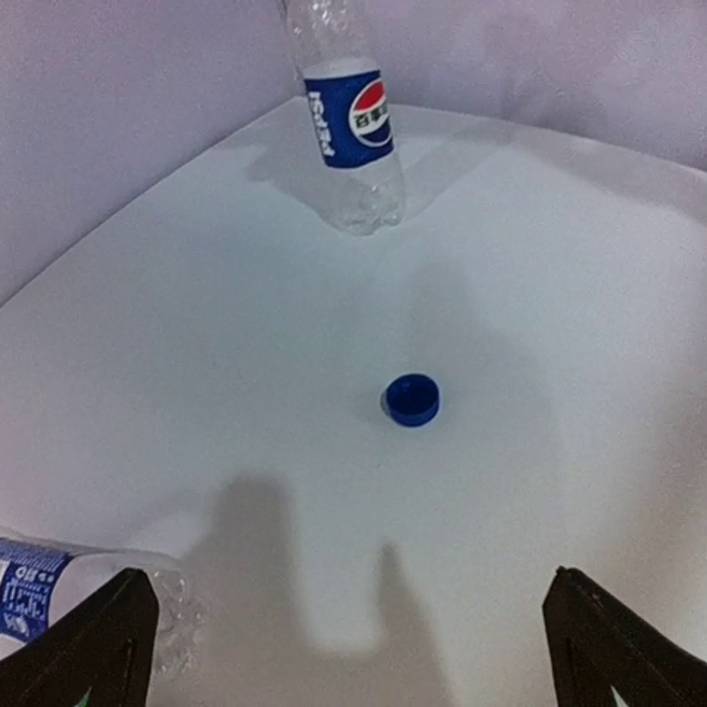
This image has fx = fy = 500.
1. Would the fingertips undershoot the level of the blue label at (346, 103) were the gripper moved 60 centimetres forward along its axis? Yes or no?
No
2. If the blue label at (346, 103) marks the destination, how far should the Pepsi bottle at (338, 67) travel left/right, up/down and forward/back as the camera sees it?
Right by 0.6 centimetres, down by 2.0 centimetres, forward by 1.8 centimetres
